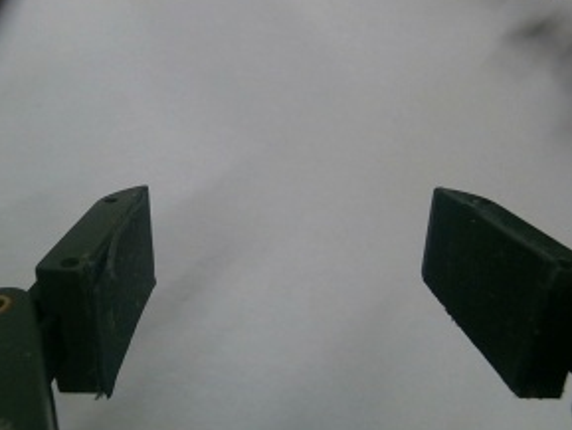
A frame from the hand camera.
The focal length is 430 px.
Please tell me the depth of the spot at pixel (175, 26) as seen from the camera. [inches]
7.9 inches
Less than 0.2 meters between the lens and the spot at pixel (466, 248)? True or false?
true
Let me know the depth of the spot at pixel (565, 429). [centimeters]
19.5 centimeters
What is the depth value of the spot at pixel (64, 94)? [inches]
6.3 inches
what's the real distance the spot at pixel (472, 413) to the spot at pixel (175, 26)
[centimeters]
21.2 centimeters
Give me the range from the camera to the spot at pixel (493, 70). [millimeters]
304 millimeters
